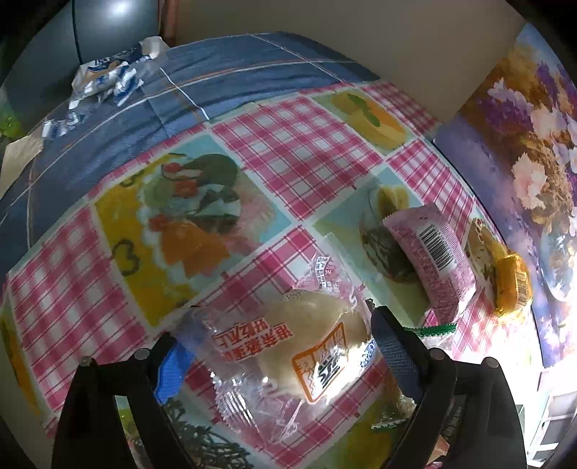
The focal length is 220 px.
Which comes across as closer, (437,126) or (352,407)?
(352,407)

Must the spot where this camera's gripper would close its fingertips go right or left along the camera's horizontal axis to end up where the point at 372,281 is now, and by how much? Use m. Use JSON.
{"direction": "right", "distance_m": 0.060}

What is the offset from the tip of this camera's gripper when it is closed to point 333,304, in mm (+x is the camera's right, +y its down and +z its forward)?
(20, -11, -39)

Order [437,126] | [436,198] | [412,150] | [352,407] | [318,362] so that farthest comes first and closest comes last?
[437,126] > [412,150] > [436,198] > [352,407] > [318,362]

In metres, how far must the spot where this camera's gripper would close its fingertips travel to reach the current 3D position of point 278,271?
0.02

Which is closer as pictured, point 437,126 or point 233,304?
point 233,304

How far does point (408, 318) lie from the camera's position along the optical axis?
0.14 metres

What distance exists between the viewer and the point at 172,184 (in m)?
0.14

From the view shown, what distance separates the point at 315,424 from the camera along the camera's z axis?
0.344 ft

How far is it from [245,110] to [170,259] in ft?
0.53

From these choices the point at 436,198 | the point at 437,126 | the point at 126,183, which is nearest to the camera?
the point at 126,183

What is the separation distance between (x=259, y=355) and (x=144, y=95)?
293mm

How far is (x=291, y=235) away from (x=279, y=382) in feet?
0.31

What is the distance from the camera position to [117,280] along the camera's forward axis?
0.364 ft

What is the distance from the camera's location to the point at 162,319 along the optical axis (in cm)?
11.1

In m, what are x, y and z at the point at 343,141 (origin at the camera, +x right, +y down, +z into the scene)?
(0.056, -0.105, 0.197)

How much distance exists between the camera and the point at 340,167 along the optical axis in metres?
0.18

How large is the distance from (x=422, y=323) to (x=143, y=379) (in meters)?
0.18

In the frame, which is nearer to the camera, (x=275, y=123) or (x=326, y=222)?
(x=326, y=222)

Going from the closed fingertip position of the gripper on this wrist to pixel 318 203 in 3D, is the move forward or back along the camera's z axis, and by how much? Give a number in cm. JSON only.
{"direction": "forward", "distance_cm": 3.1}

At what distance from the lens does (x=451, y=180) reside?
22.6 centimetres

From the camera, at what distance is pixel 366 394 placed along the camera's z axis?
4.62 inches

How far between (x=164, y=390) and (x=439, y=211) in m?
0.21

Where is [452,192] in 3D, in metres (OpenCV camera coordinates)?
(0.209, -0.070, 0.217)

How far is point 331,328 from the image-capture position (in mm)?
84

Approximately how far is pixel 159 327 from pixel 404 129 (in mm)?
341

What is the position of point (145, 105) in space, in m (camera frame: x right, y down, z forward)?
(-0.157, -0.157, 0.169)
